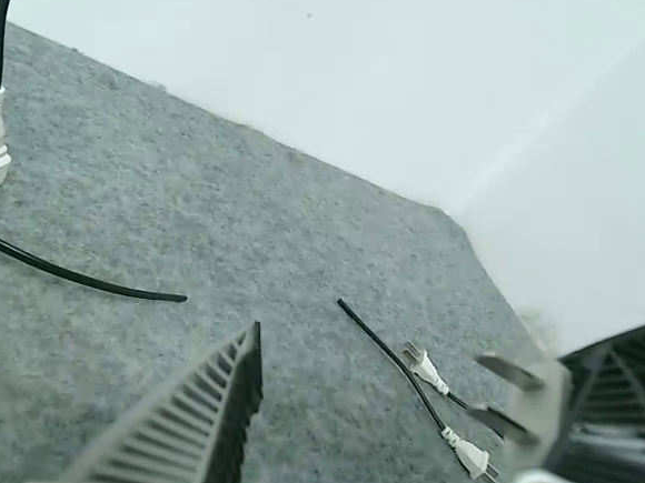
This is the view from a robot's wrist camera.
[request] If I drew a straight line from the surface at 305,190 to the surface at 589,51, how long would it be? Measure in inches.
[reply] 16.2
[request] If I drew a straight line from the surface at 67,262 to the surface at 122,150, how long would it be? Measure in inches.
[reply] 4.3
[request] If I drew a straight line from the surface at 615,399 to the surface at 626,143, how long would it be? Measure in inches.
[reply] 25.0
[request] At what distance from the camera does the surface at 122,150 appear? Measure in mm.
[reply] 328
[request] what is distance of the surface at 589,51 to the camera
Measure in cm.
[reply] 60.9
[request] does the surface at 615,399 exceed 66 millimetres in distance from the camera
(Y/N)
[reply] Y
